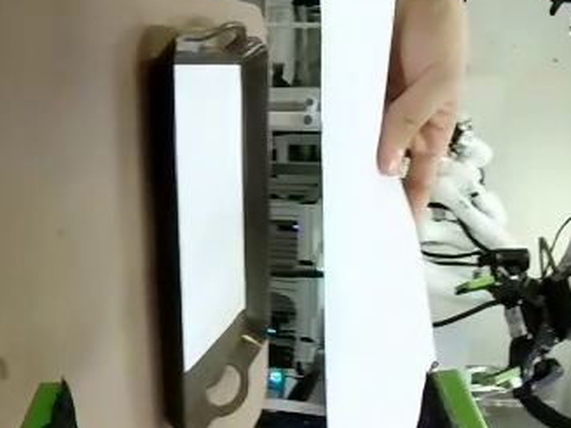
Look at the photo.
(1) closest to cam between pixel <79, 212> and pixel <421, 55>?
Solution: pixel <421, 55>
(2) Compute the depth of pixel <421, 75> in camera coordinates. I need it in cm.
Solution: about 30.2 centimeters
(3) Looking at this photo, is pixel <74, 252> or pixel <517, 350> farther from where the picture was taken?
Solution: pixel <517, 350>
